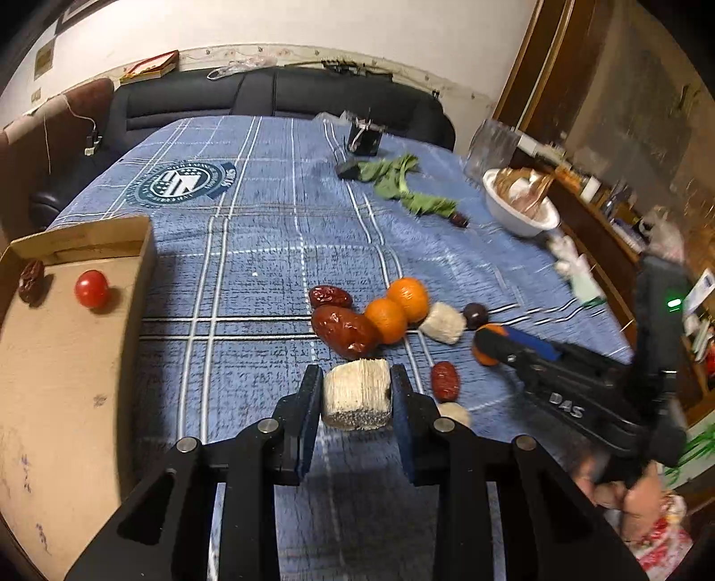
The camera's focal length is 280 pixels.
Prompt: What's the camera depth reading for the surface at (216, 297)?
Response: 18.9 centimeters

Prompt: depth check: the surface at (323, 102) vs the surface at (199, 424), which is farther
Response: the surface at (323, 102)

Prompt: Quick sanity check: the surface at (170, 362) more than 6 centimeters out from the camera? Return a boolean.
Response: true

Prompt: how far away is the surface at (351, 447) from the camera in this shot
Response: 14.5 centimeters

Prompt: distance camera the surface at (260, 475)
Response: 5.7 centimeters

Prompt: Checking: how far is the surface at (475, 86) from my camera right now?
Response: 109.7 centimeters

Prompt: Measure the straight-line distance from the surface at (475, 86) to the surface at (170, 362).
Response: 176.9 centimeters

Prompt: Please determine how far apart the surface at (323, 102) and the surface at (216, 297) are.
Response: 118.3 centimeters

